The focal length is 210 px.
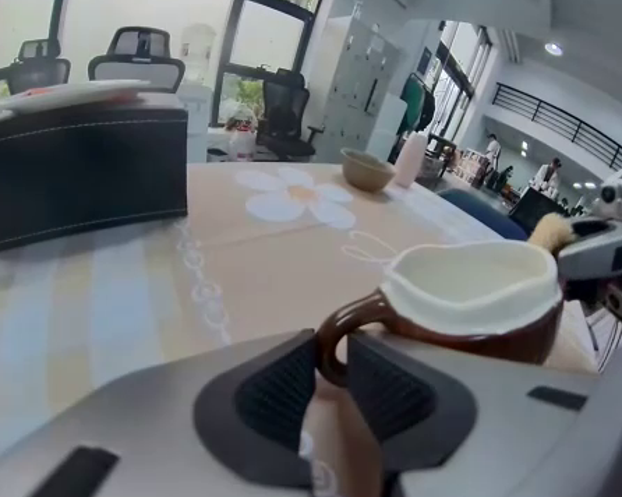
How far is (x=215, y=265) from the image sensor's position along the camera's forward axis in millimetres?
154

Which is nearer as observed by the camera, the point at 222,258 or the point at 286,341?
the point at 286,341

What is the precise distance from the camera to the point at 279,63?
1904 millimetres

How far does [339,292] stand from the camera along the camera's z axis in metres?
0.164

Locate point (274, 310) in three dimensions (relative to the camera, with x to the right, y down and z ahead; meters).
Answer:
(-0.025, 0.041, 0.139)

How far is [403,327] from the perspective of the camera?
0.327 ft

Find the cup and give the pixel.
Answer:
[474, 303]

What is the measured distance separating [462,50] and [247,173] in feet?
17.815

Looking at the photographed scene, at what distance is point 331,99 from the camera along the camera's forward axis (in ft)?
6.061

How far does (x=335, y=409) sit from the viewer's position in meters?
0.098

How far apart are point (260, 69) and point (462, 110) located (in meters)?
4.571

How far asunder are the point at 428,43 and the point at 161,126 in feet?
13.975

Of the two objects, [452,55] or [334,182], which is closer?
[334,182]

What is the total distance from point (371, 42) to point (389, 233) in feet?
8.373

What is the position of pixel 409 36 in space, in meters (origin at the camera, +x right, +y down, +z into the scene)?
(1.305, -2.899, 1.865)

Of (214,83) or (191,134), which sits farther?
(214,83)

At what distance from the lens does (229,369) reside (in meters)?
0.068

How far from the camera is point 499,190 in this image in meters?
3.710
